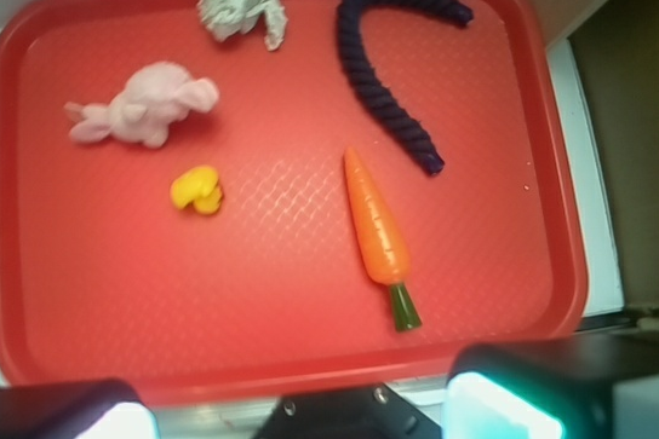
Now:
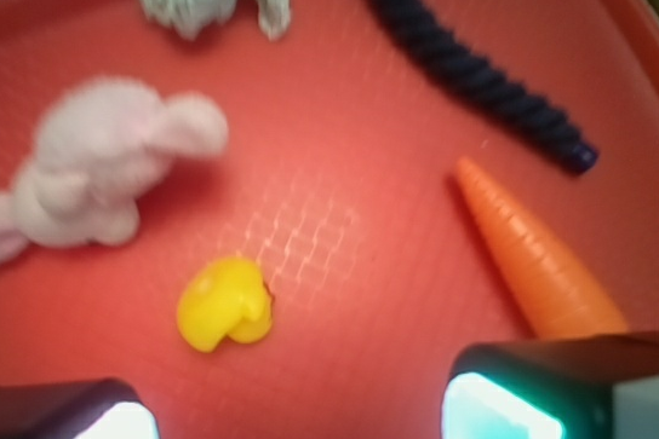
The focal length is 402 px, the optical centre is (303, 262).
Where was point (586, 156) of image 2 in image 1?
[435, 164]
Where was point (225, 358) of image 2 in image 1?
[192, 219]
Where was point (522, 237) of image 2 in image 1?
[364, 196]
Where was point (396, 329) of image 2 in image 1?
[286, 231]
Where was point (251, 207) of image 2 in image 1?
[228, 145]
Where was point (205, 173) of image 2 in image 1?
[208, 121]
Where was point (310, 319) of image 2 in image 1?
[241, 212]
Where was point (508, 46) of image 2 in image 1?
[419, 84]
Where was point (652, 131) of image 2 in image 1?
[510, 161]
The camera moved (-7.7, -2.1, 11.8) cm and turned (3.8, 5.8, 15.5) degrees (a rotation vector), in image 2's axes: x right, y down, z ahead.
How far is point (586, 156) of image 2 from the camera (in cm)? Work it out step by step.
Same point in image 1: (435, 164)
Lens distortion: too large to triangulate
Estimated depth ≈ 16.2 cm
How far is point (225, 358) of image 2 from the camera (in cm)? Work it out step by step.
Same point in image 1: (192, 219)
Lens distortion: small
Without the rotation = (192, 219) rotated by (-3.8, -5.8, -15.5) degrees = (143, 282)
Parallax in x = 143 - 225 = -82 px
Pixels from centre = 143 - 303 = -160 px
Depth = (focal length × move right - pixels from centre × move ahead) / parallax = (402 × (-7.7) - (-160) × 11.8) / (-82) = (-3095.4 - (-1888)) / (-82) = -1207.4 / (-82) = 14.7 cm
